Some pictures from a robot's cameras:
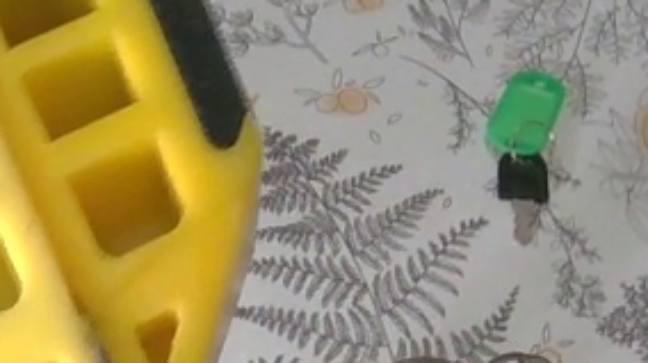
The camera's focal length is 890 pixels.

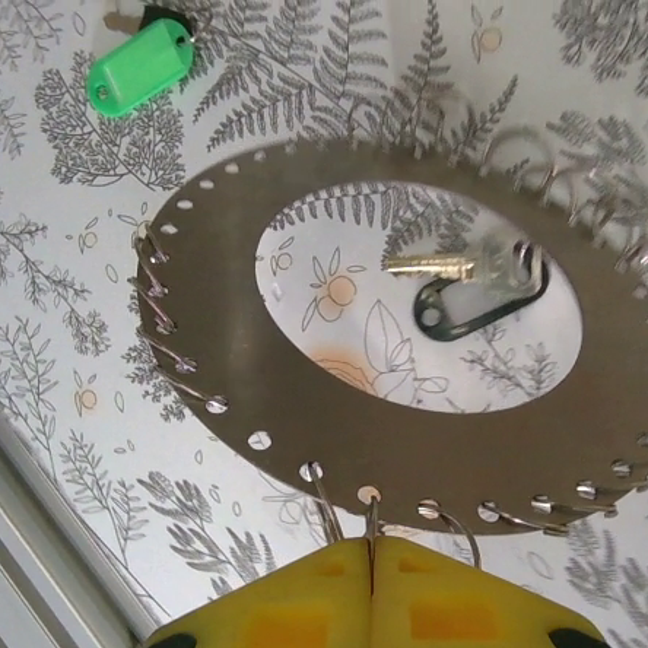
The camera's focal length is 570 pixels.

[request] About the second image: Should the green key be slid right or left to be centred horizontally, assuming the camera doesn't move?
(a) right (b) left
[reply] a
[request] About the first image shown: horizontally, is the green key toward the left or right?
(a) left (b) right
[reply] b
